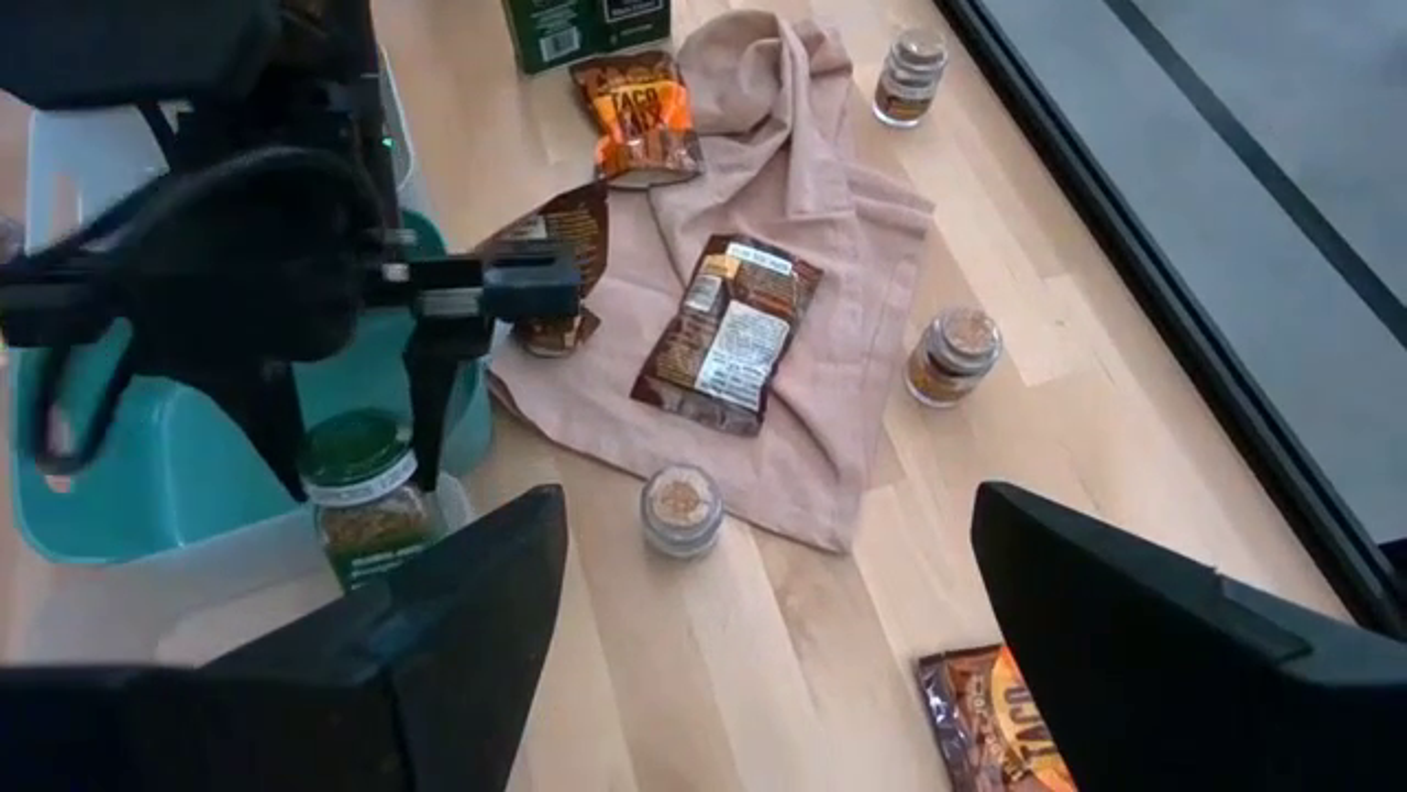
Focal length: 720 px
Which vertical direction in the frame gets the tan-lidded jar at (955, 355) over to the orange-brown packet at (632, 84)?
Up.
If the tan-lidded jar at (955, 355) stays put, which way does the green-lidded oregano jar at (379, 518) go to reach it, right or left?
Right.
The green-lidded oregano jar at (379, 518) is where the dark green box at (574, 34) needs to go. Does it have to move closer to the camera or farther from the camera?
Closer.
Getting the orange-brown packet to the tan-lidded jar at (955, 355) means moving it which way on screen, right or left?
Right.
